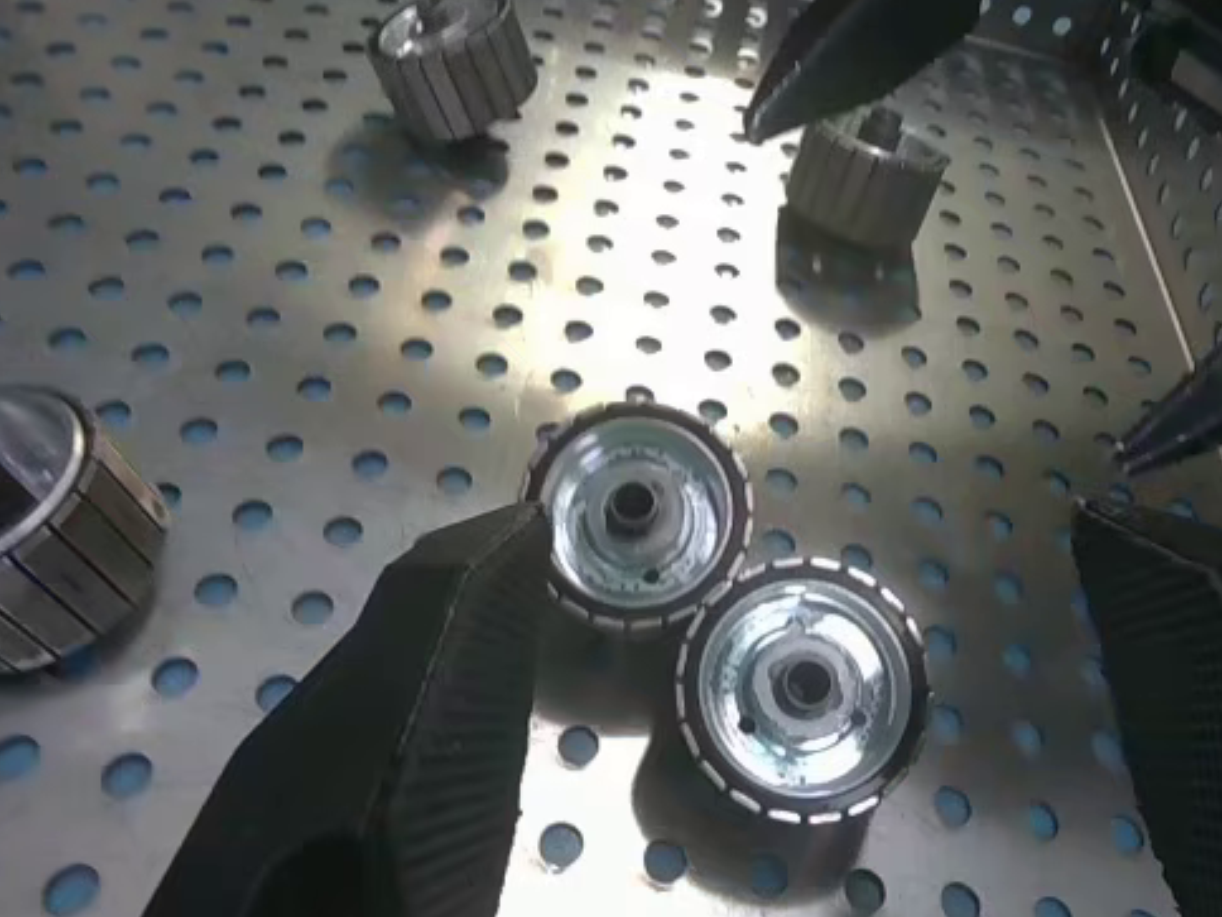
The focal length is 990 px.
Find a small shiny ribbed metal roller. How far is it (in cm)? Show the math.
Position in the image: (450, 56)
Edges: (387, 93), (522, 35)
Apparent span = sqrt((522 - 387)^2 + (93 - 35)^2) = 147 px
True span ≈ 3.4 cm
Distance from the camera = focal length * true span / apparent span = 990 * 3.4 / 147 = 22.9 cm
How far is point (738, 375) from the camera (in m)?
0.21
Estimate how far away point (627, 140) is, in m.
0.26
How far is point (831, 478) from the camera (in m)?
0.19
